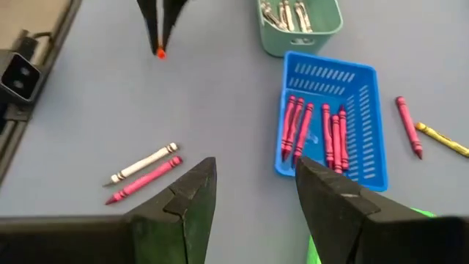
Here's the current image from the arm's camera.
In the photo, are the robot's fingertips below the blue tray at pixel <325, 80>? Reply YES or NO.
YES.
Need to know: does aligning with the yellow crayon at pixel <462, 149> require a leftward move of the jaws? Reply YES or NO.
NO
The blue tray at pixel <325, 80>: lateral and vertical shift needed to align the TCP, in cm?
Just 10.9 cm right and 0.9 cm up.
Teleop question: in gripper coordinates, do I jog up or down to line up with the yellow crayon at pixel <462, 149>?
Shift down.
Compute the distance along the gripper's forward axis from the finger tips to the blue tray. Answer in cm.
Estimated 22.0 cm.
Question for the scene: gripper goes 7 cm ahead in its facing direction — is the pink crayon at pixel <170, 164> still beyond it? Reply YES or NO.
YES
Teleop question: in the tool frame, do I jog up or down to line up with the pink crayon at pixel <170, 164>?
Shift down.
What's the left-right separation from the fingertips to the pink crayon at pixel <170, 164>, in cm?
Just about 8.2 cm left.
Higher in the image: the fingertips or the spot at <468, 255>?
In the image, the fingertips appear higher than the spot at <468, 255>.
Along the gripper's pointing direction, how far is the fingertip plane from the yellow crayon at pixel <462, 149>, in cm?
18.8 cm more.
